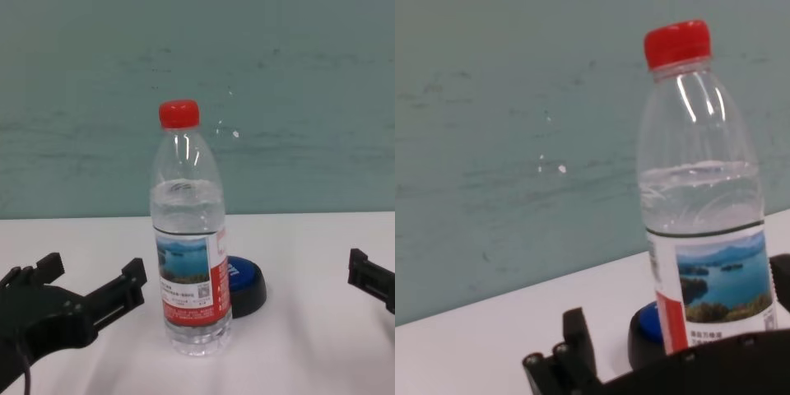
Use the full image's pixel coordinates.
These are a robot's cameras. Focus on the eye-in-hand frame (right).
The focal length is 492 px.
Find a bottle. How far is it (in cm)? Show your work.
Pixel: (701, 189)
Edges: (641, 193), (758, 176)
Apparent span = √((758 − 641)² + (193 − 176)²) = 118 px
Actual span ≈ 5.9 cm
Depth = focal length × actual span / apparent span = 492 × 5.9 / 118 = 24.6 cm
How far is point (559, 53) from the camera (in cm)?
53.7
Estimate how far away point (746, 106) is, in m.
0.64
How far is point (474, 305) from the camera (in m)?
0.54
